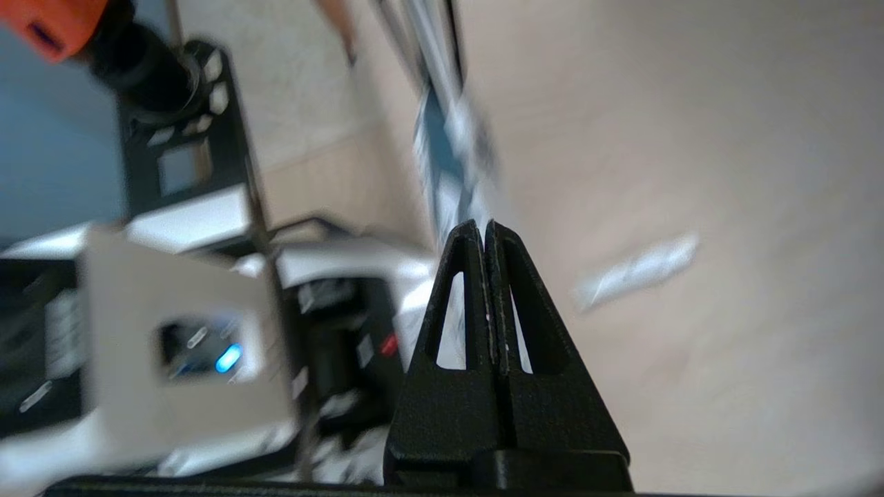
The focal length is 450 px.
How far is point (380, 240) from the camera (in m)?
0.888
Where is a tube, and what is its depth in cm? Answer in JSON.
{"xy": [636, 268], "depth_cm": 27.0}
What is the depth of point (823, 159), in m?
0.273
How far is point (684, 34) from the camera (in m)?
0.314
